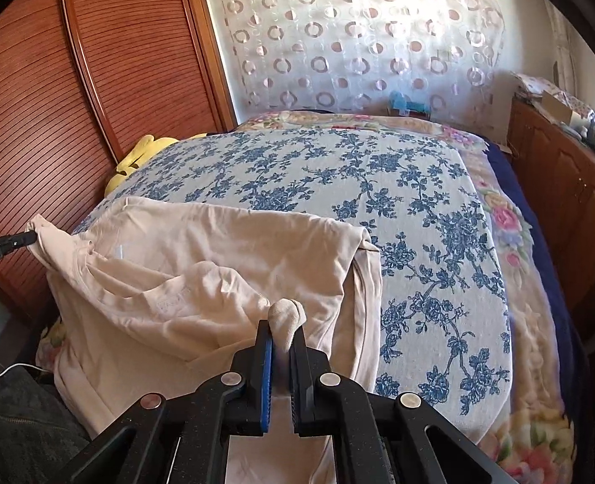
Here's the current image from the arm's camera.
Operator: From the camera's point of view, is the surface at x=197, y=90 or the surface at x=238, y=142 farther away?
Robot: surface at x=197, y=90
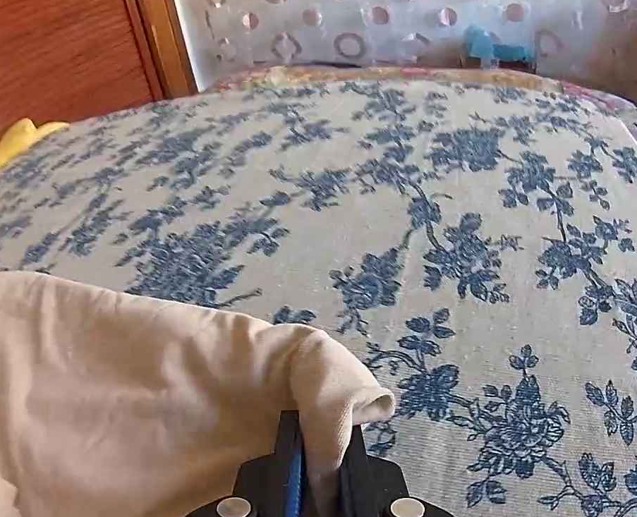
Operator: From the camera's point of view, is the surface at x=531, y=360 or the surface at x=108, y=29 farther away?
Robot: surface at x=108, y=29
